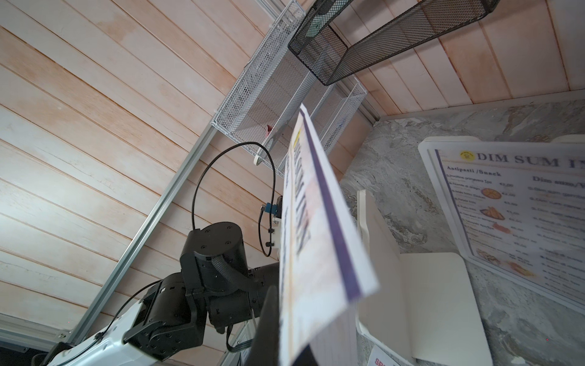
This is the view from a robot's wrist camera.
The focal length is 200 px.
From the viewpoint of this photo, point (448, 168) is 0.247 m away.
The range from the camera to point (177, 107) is 0.556 m.
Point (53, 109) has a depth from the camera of 0.473 m.
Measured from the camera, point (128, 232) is 0.562 m away.
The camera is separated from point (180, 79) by 0.548 m.
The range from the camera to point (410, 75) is 0.532 m.
